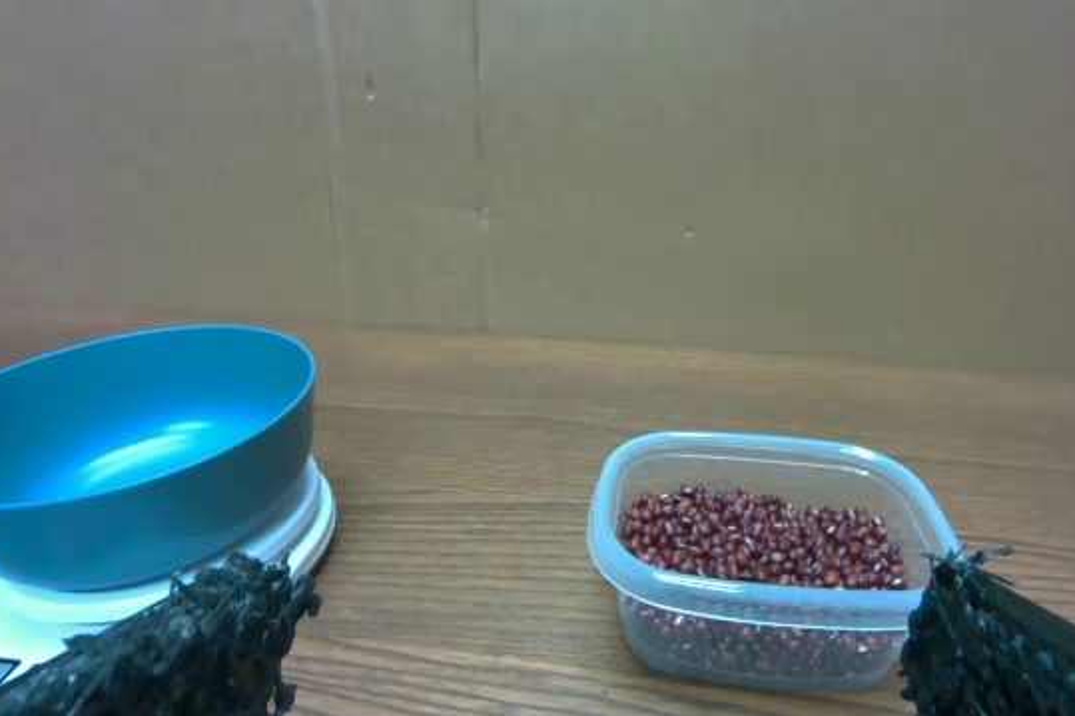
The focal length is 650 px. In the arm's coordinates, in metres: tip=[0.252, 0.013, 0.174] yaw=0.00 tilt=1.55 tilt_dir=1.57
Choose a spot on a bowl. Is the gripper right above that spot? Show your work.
Bowl: at (144, 427)
Where the gripper would land: below the picture
Error right in the picture ≈ -0.268 m
Error up in the picture ≈ 0.247 m
Picture right, in the arm's axes = (cos(yaw), sin(yaw)) = (cos(0.00), sin(0.00)) = (1.000, 0.000)
Picture up, in the arm's axes = (-sin(yaw), cos(yaw)) = (0.000, 1.000)
Move = error right × picture right + error up × picture up = -0.268 × (1.000, 0.000) + 0.247 × (0.000, 1.000) = (-0.268, 0.247) m
New position = tip + move = (0.252, 0.013) + (-0.268, 0.247) = (-0.016, 0.260) m
Distance to move = √((-0.268)² + 0.247²) = 0.364 m
Lined up (within 0.02 m)? 0.364 ≥ 0.02, so no
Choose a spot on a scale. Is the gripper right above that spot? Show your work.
Scale: at (32, 617)
Where the gripper would land: below the picture
Error right in the picture ≈ -0.244 m
Error up in the picture ≈ 0.129 m
Picture right, in the arm's axes = (cos(yaw), sin(yaw)) = (cos(0.00), sin(0.00)) = (1.000, 0.000)
Picture up, in the arm's axes = (-sin(yaw), cos(yaw)) = (0.000, 1.000)
Move = error right × picture right + error up × picture up = -0.244 × (1.000, 0.000) + 0.129 × (0.000, 1.000) = (-0.244, 0.129) m
New position = tip + move = (0.252, 0.013) + (-0.244, 0.129) = (0.008, 0.142) m
Distance to move = √((-0.244)² + 0.129²) = 0.276 m
Lined up (within 0.02 m)? 0.276 ≥ 0.02, so no
